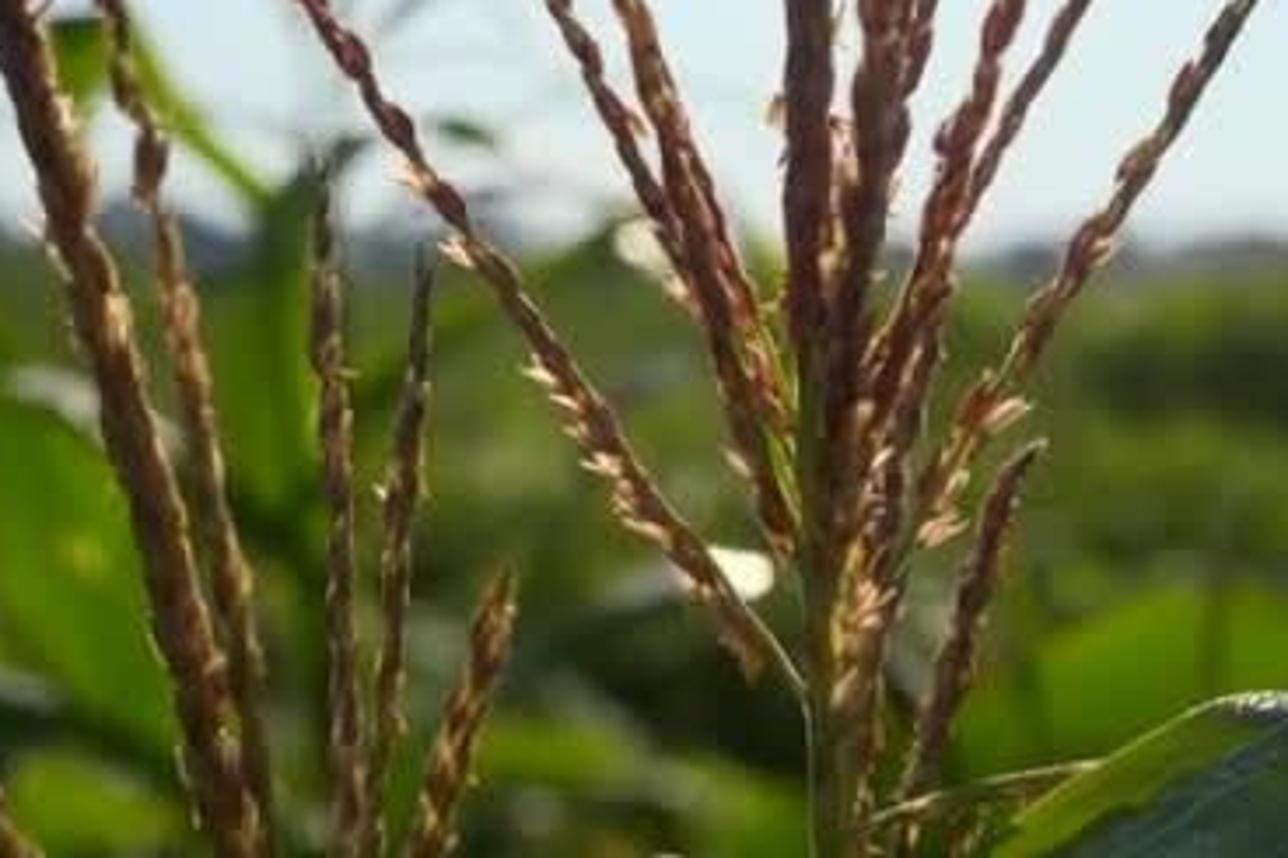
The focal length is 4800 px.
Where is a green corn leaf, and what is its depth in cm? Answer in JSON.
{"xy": [64, 555], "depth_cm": 217.2}
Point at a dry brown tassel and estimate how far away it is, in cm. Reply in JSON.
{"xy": [341, 614], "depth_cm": 100.2}
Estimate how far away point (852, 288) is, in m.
0.964
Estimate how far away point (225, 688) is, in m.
0.987
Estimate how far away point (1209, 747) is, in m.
1.005
